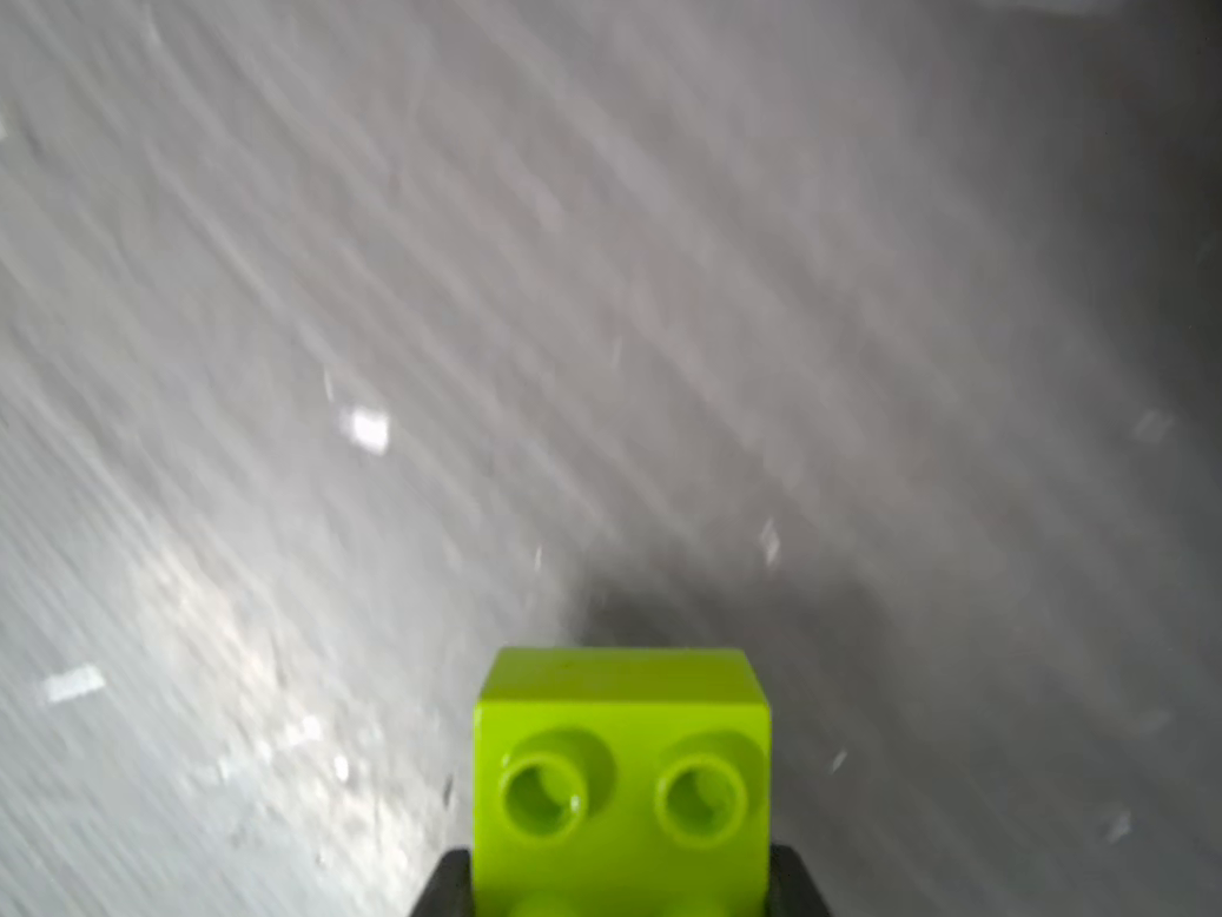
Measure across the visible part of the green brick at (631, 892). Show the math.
Real size ≈ 3.0 cm
Edges: (475, 892), (764, 892)
Apparent size = 764 − 475 = 289 px
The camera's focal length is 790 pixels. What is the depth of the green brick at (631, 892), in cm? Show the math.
Depth = focal length × real size ÷ apparent size = 790 × 3.0 ÷ 289 = 8.2 cm
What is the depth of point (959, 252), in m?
0.115
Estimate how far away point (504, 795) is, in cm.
8.1
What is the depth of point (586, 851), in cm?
8.2
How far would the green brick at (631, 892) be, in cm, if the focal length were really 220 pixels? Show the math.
Depth = focal length × real size ÷ apparent size = 220 × 3.0 ÷ 289 = 2.3 cm
